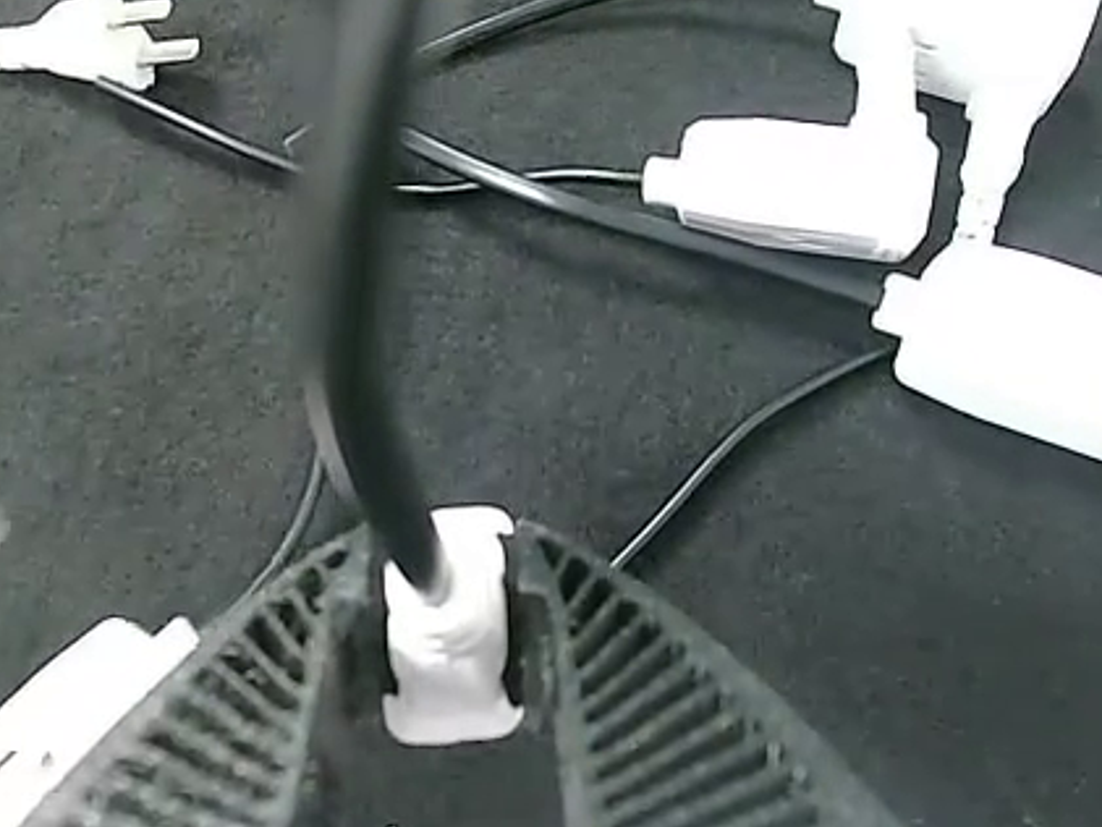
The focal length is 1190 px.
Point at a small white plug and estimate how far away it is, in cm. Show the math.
Pixel: (446, 637)
Endpoints: (387, 628), (505, 623)
Size in the image = sqrt((505 - 387)**2 + (628 - 623)**2) = 118 px
Physical size ~ 1.2 cm
Distance from the camera = focal length * physical size / size in the image = 1190 * 1.2 / 118 = 12.1 cm
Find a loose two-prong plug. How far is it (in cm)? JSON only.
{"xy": [77, 43], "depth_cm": 26.9}
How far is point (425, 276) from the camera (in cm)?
25.5
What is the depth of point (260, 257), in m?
0.259
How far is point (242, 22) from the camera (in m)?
0.282
